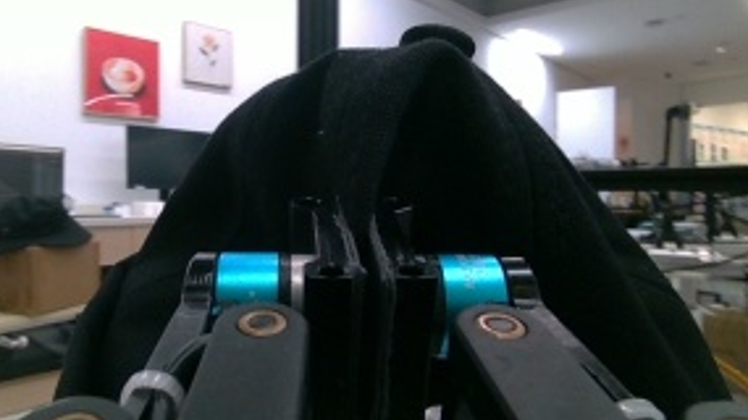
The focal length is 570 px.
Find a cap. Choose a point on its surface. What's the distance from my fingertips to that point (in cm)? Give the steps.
Where the fingertips would meet: pixel (340, 247), depth ≈ 11.4 cm
Cap: pixel (35, 221), depth ≈ 155.9 cm
Forward = object depth − fingertip depth = 155.9 − 11.4 = 144.5 cm
Right of the fingertips ≈ -71.2 cm
Down from the fingertips ≈ 2.6 cm
Distance = √(forward² + right² + down²) = √(144.5² + (-71.2)² + 2.6²) = 161.1 cm
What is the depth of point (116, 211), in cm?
310.3
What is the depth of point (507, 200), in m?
0.108
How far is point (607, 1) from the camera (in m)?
5.151
